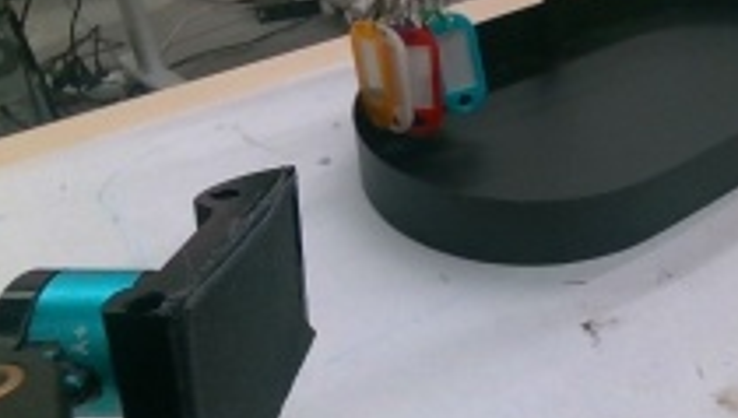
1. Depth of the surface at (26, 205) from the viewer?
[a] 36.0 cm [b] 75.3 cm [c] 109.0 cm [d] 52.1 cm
a
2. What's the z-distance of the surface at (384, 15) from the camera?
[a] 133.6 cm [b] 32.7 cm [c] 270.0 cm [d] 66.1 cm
b
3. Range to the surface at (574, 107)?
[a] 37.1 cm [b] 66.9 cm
a
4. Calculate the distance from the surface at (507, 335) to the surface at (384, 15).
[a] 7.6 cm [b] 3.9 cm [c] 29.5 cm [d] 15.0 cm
d
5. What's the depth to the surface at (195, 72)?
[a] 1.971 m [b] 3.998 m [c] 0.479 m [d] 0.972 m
a
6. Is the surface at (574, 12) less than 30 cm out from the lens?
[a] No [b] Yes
a
